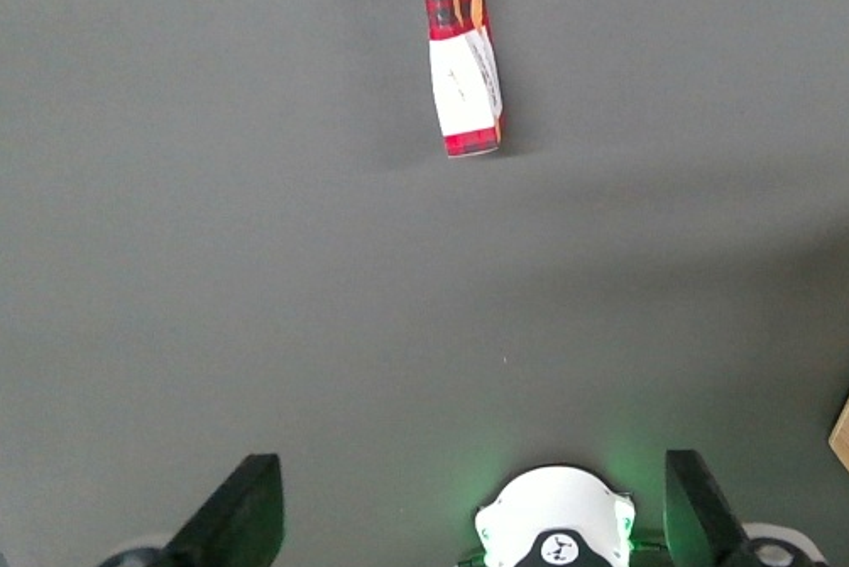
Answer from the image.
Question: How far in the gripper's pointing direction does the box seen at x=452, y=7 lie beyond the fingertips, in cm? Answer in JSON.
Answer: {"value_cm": 34.1}

